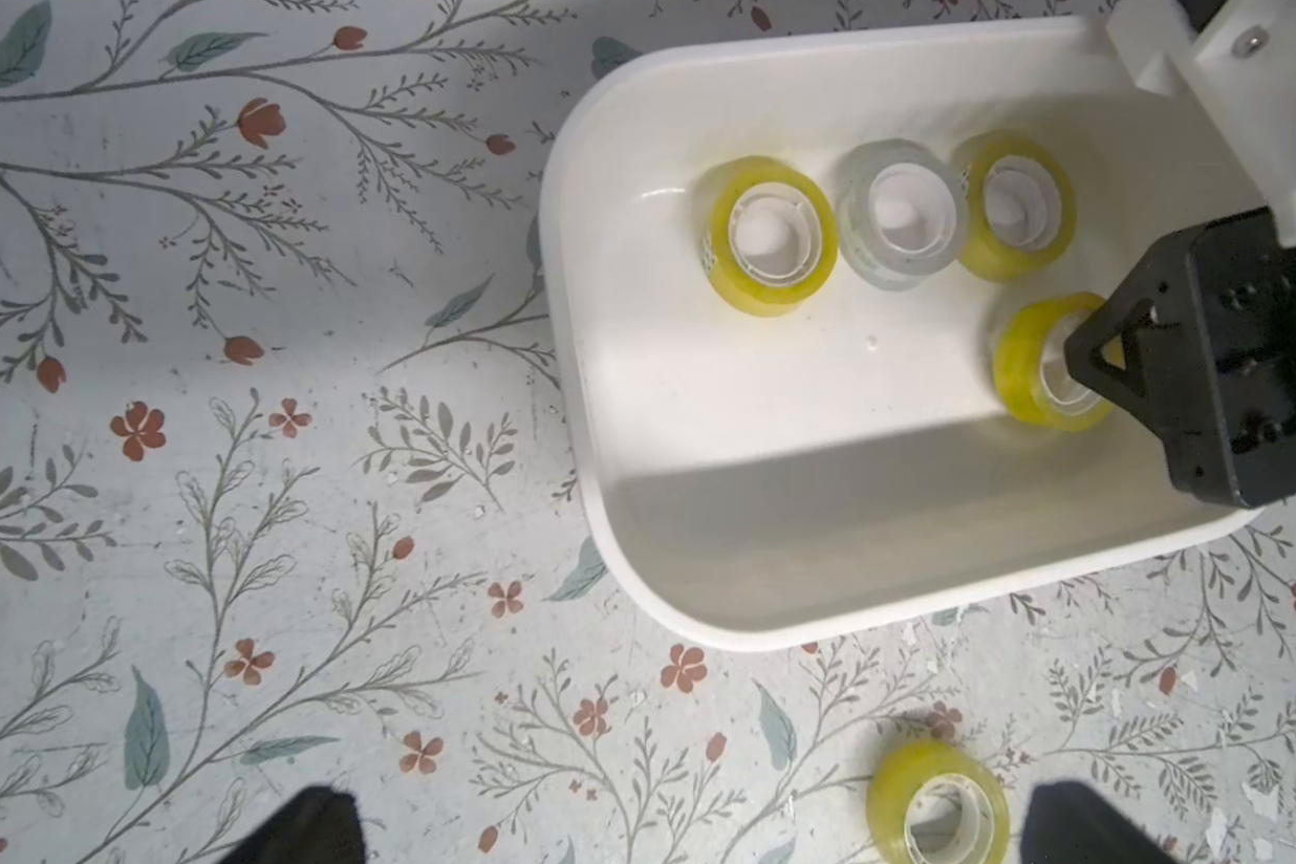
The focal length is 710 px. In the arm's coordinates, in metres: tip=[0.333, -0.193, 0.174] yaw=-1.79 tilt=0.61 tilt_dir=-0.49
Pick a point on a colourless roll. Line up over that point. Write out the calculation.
Colourless roll: pixel (898, 213)
Spot straight below the gripper: (601, 627)
Error right in the image ≈ 0.114 m
Error up in the image ≈ 0.148 m
Image right, in the arm's axes = (cos(yaw), sin(yaw)) = (cos(-1.79), sin(-1.79)) = (-0.217, -0.976)
Image up, in the arm's axes = (-sin(yaw), cos(yaw)) = (0.976, -0.217)
Move = error right × image right + error up × image up = 0.114 × (-0.217, -0.976) + 0.148 × (0.976, -0.217) = (0.120, -0.143) m
Target = tip + move = (0.333, -0.193) + (0.120, -0.143) = (0.453, -0.336) m
Length of the move = √(0.120² + (-0.143)²) = 0.187 m
Lined up before the move (within 0.02 m)? 0.187 ≥ 0.02, so no
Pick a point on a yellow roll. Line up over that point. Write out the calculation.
Yellow roll: pixel (772, 234)
Spot straight below the gripper: (601, 627)
Error right in the image ≈ 0.063 m
Error up in the image ≈ 0.137 m
Image right, in the arm's axes = (cos(yaw), sin(yaw)) = (cos(-1.79), sin(-1.79)) = (-0.217, -0.976)
Image up, in the arm's axes = (-sin(yaw), cos(yaw)) = (0.976, -0.217)
Move = error right × image right + error up × image up = 0.063 × (-0.217, -0.976) + 0.137 × (0.976, -0.217) = (0.120, -0.091) m
Target = tip + move = (0.333, -0.193) + (0.120, -0.091) = (0.453, -0.284) m
Length of the move = √(0.120² + (-0.091)²) = 0.151 m
Lined up before the move (within 0.02 m)? 0.151 ≥ 0.02, so no
